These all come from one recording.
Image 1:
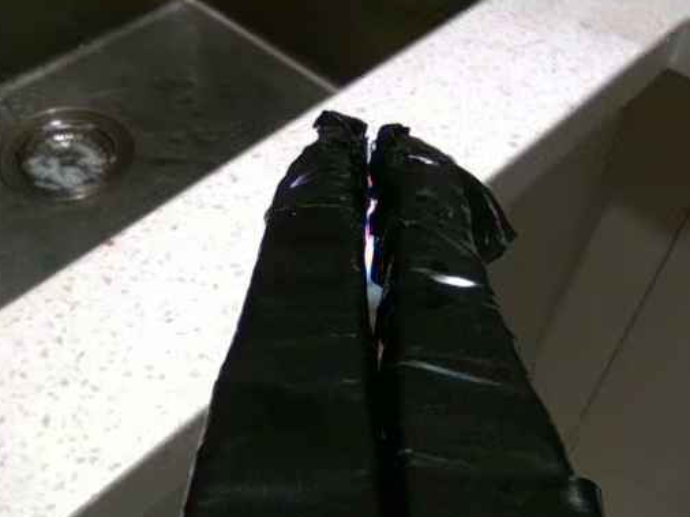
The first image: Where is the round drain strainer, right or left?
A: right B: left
B

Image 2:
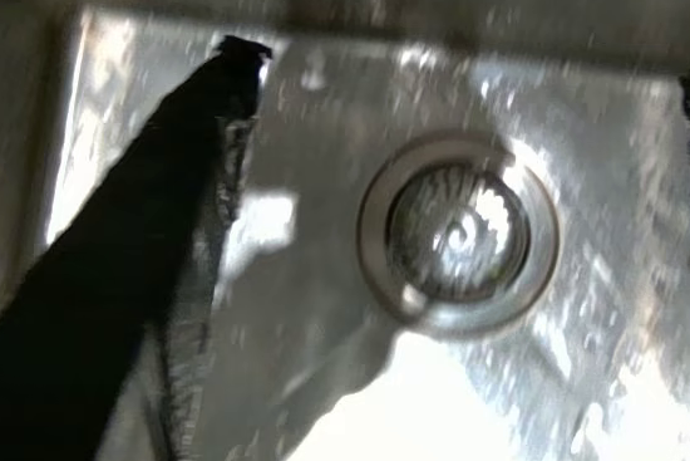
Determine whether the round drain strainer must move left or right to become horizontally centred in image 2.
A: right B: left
B

